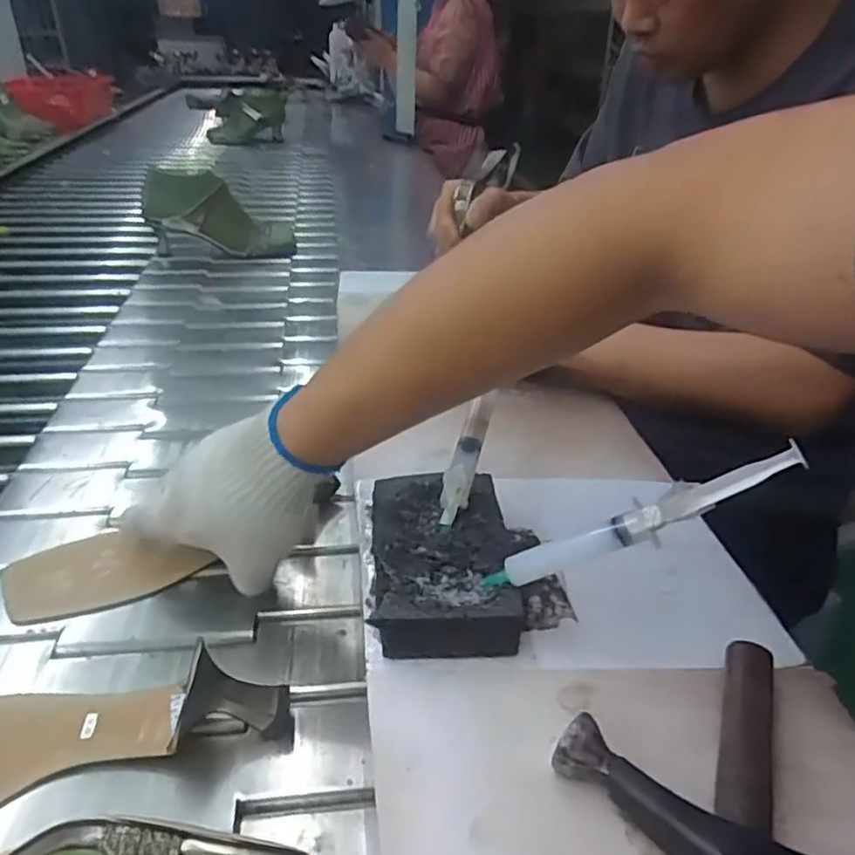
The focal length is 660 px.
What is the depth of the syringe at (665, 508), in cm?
33.9
